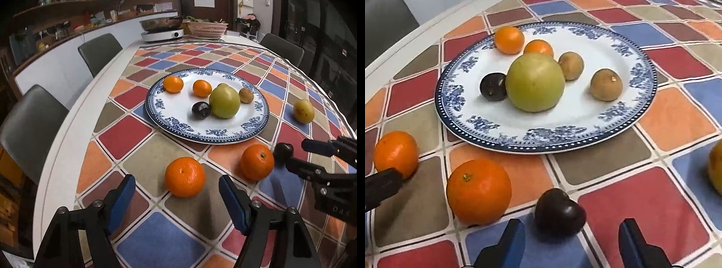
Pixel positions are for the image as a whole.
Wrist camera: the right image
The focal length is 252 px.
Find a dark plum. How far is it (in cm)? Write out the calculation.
Position in the image: (560, 212)
Endpoints: (537, 202), (575, 235)
Size in the image = √((575 - 537)² + (235 - 202)²) = 50 px
Actual size ≈ 2.8 cm
Distance = focal length · actual size / size in the image = 252 · 2.8 / 50 = 14.1 cm
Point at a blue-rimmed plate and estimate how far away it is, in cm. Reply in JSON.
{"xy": [487, 138], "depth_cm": 17.7}
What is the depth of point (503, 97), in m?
0.213
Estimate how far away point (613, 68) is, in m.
0.244
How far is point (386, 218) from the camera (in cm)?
14.9
